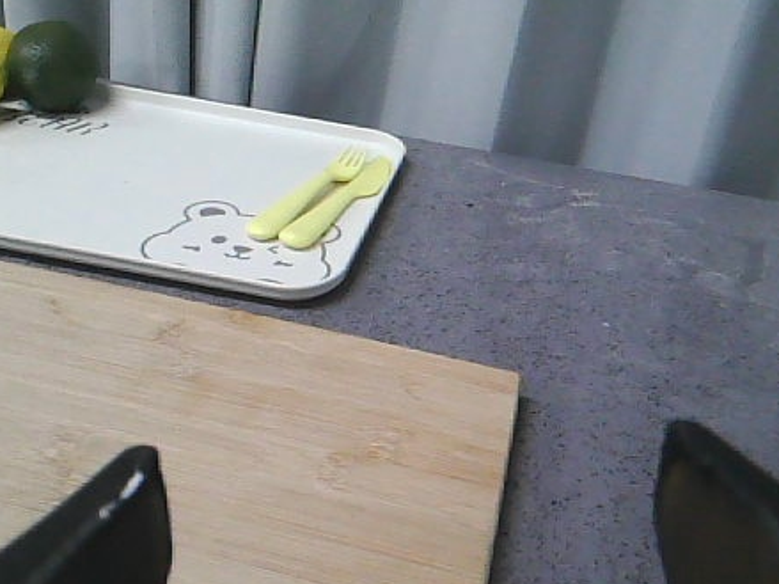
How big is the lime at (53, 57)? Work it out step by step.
Real size ≈ 6.9 cm
Endpoints: (53, 20), (53, 110)
Size in pixels = 110 - 20 = 90 px
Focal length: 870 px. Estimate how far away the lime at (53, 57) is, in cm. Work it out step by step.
Distance = focal length × real size / size in pixels = 870 × 6.9 / 90 = 66.7 cm
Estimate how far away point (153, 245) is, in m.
0.53
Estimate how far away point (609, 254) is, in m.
0.59
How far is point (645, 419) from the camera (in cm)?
43.7
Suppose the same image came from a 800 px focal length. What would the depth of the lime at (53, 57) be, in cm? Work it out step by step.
Distance = focal length × real size / size in pixels = 800 × 6.9 / 90 = 61.3 cm
